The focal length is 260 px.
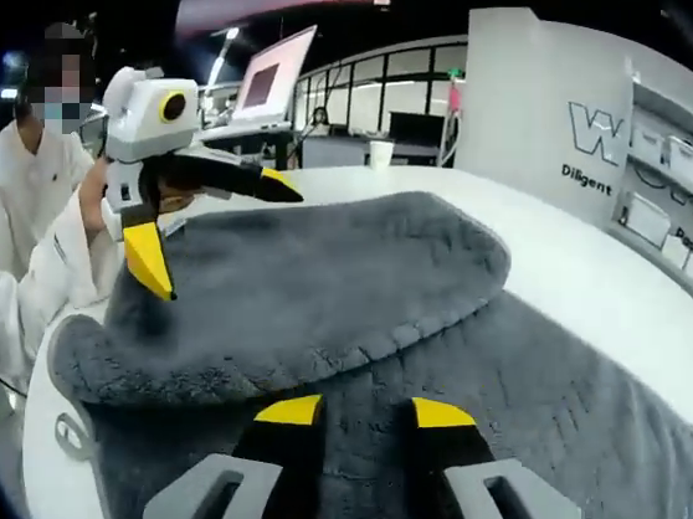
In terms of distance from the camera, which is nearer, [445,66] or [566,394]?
[566,394]

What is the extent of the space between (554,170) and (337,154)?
2094 mm

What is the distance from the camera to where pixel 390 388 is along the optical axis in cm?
12.2

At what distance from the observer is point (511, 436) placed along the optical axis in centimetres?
9.0

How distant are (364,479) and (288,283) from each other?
0.148m

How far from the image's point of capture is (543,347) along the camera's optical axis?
14.5 centimetres

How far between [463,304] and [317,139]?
9.040 ft

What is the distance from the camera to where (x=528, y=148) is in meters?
1.918

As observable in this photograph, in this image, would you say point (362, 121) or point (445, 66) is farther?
point (362, 121)

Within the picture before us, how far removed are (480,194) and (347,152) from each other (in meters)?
1.889

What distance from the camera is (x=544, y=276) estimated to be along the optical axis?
24.9 cm

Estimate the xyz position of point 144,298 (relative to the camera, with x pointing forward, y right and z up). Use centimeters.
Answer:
(16.7, -16.6, -2.8)

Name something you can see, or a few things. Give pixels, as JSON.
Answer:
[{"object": "white table", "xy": [591, 268]}]

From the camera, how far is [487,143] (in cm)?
224.7

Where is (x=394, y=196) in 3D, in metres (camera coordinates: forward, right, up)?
(0.257, 0.048, 0.064)

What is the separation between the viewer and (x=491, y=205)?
516 mm

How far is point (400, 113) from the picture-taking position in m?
3.500

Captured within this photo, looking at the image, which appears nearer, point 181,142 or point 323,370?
point 323,370
